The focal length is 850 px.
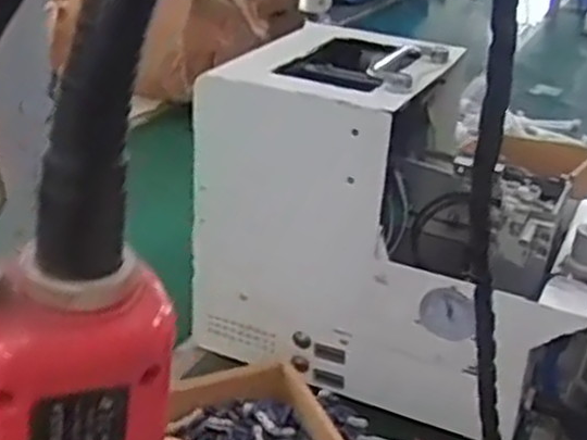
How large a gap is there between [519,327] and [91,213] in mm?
525

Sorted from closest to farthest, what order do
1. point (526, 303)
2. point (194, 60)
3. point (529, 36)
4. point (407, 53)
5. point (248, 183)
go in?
1. point (526, 303)
2. point (248, 183)
3. point (407, 53)
4. point (194, 60)
5. point (529, 36)

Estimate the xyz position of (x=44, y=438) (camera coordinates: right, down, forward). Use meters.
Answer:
(-0.046, 0.040, 0.158)

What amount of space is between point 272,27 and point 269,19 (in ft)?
0.054

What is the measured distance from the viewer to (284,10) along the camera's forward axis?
156.0 centimetres

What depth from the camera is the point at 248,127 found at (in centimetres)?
67.1

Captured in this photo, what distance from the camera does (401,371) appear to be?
0.702 metres

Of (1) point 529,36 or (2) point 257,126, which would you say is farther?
(1) point 529,36

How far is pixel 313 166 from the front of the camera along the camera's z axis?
0.660m

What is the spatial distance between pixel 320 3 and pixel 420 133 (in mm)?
1248

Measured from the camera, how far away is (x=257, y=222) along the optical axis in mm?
699

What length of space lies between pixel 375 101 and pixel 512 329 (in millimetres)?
200

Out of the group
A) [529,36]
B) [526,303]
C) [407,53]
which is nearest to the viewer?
[526,303]

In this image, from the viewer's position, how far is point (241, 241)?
0.715m

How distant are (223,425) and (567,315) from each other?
0.268 m

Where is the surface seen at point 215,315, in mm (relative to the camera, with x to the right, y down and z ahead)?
(-69, 85, 762)

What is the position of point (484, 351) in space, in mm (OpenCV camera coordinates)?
(111, 77, 496)

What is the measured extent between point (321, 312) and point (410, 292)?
8.4 cm

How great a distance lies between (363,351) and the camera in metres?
0.712

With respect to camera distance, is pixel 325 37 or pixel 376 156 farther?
pixel 325 37

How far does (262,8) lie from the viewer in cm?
151.0

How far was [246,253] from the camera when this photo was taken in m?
0.719

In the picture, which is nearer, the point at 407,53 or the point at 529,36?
the point at 407,53
